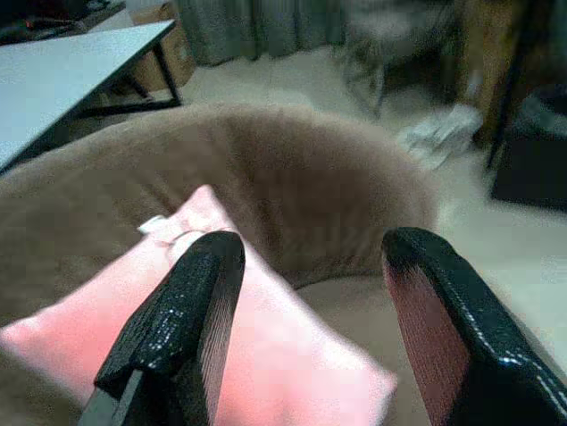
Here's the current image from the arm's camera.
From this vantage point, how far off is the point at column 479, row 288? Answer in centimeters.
Roughly 6.8 centimeters from the viewpoint.
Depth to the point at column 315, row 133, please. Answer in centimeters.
That's 56.1 centimeters.
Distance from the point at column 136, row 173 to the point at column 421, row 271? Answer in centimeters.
They're about 49.5 centimeters apart.
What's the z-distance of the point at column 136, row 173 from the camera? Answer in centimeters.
Close to 50.7 centimeters.
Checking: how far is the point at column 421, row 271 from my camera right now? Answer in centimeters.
Approximately 7.6 centimeters.
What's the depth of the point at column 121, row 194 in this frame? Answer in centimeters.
The depth is 49.0 centimeters.
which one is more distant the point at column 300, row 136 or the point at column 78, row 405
The point at column 300, row 136 is farther.
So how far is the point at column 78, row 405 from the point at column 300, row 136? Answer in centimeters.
~44.3 centimeters
